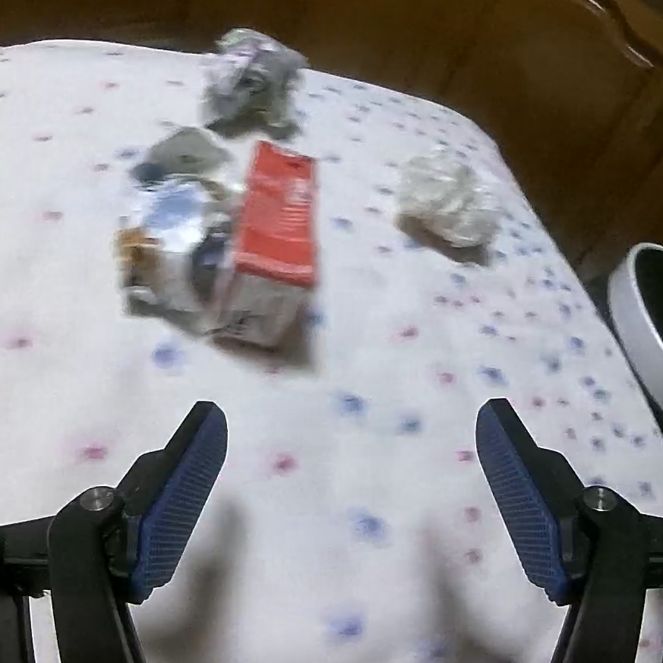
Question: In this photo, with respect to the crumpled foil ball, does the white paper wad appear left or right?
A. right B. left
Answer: A

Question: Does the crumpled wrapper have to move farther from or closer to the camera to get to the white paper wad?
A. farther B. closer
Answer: A

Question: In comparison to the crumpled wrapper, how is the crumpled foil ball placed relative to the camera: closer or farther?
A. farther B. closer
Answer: A

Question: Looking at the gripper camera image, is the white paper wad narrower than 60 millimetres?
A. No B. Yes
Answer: B

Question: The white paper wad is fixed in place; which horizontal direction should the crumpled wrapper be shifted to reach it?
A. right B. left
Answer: A

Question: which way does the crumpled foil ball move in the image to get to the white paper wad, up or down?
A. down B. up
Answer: A

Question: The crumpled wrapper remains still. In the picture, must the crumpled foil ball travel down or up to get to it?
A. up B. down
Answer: B

